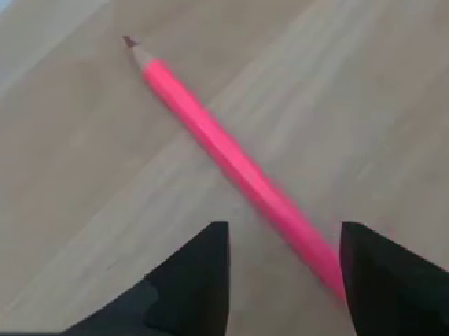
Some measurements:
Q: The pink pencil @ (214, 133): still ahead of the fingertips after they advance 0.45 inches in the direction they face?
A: yes
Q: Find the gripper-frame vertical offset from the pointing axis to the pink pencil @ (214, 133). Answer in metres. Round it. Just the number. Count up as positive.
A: 0.02
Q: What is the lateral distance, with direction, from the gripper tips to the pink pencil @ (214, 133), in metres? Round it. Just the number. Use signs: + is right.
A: -0.02
